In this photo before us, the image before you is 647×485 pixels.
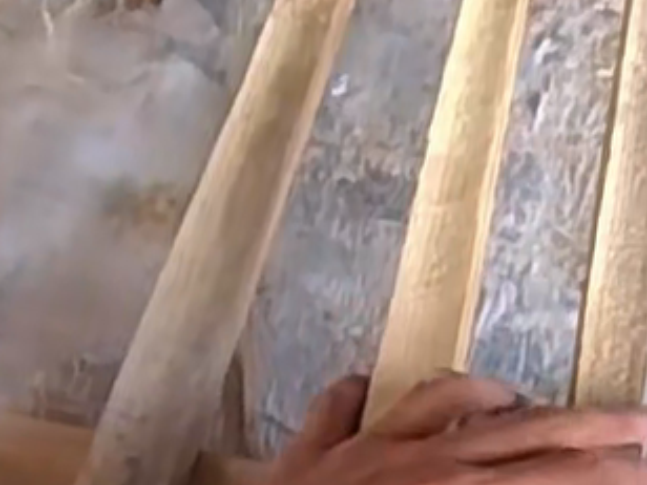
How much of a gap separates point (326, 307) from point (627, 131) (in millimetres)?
165

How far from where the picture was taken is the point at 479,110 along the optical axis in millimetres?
632

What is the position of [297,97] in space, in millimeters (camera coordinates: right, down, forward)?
(-12, -67, 632)

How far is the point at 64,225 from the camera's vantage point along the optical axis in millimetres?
666

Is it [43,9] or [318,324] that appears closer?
[318,324]

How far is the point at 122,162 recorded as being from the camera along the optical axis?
27.10 inches

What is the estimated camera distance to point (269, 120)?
0.620 meters

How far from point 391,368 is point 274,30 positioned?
0.680ft

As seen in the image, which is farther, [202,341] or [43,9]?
[43,9]

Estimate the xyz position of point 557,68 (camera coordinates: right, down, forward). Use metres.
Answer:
(0.124, -0.093, 0.715)

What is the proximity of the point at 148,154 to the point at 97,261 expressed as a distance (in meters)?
0.067

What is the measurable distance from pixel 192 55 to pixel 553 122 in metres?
0.193

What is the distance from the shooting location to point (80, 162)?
2.240ft

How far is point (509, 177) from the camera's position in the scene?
681 mm

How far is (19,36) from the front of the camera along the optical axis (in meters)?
0.724

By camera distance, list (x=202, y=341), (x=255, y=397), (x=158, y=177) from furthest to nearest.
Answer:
(x=158, y=177) → (x=255, y=397) → (x=202, y=341)

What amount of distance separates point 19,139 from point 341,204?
15.9 centimetres

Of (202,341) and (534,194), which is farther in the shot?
(534,194)

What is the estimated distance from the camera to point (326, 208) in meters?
0.678

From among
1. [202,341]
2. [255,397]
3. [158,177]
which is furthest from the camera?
[158,177]

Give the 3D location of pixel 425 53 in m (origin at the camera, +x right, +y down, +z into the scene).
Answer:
(0.054, -0.101, 0.723)

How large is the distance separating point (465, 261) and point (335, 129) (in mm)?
155

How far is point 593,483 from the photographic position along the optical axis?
0.471m
